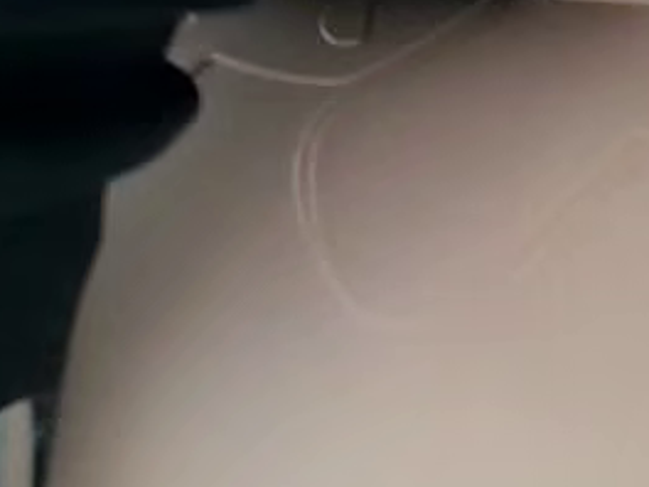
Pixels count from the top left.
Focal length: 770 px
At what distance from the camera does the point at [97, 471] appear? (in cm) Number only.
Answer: 8.2
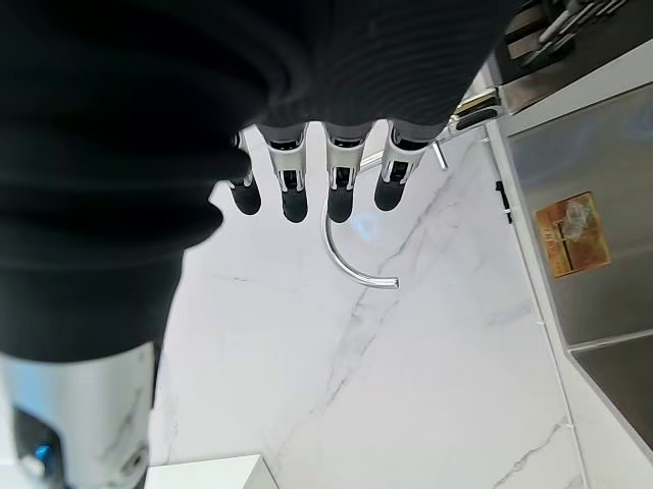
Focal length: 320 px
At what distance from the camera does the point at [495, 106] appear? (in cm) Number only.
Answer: 42.7
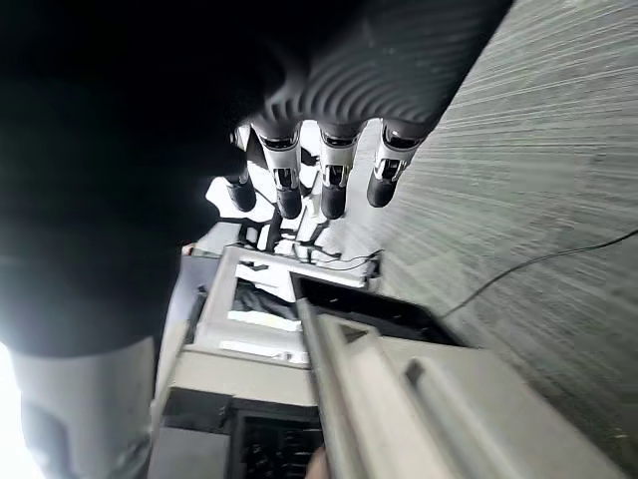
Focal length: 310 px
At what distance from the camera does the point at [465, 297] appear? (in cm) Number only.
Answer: 83.7
